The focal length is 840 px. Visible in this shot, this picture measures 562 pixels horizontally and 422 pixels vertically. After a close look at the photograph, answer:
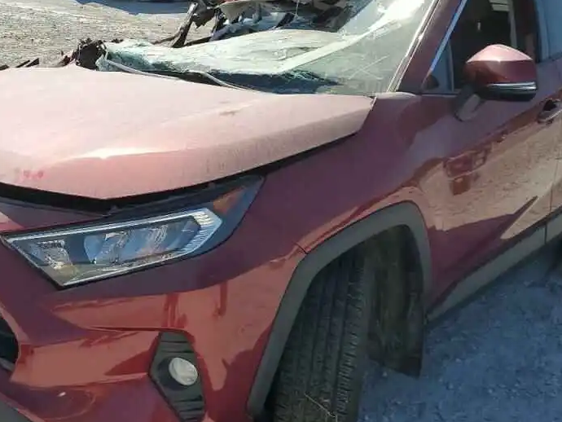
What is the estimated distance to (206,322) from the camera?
2.08 m

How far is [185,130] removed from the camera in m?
2.36

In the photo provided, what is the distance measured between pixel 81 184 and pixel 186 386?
0.58 meters

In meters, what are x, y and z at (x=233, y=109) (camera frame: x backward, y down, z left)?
(-2.56, -0.31, 0.15)

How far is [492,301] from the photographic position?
4.40 meters

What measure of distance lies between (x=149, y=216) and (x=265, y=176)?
1.18ft

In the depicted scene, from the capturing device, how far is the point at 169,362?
2.10 meters

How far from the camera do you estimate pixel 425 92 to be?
290cm

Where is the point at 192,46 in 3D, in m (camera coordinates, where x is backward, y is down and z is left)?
(-3.58, -0.71, 0.38)

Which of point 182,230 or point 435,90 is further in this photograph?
point 435,90

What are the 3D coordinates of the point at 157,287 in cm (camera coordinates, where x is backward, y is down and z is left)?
(-202, 18, 30)

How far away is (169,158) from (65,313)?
1.61 ft

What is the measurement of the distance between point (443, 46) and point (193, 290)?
58.8 inches

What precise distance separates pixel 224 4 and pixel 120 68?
2.80 ft

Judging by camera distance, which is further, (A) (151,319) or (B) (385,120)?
(B) (385,120)

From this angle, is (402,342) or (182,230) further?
(402,342)

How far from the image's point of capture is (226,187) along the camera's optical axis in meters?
2.18

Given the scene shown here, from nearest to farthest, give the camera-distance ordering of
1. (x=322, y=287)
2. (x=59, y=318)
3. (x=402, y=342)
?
(x=59, y=318), (x=322, y=287), (x=402, y=342)

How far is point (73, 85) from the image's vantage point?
2.94 metres

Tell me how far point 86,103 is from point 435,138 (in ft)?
3.82

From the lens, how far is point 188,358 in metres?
2.10

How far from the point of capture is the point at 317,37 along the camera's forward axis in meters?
3.32

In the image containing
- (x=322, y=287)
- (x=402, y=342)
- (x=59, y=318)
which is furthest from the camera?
(x=402, y=342)
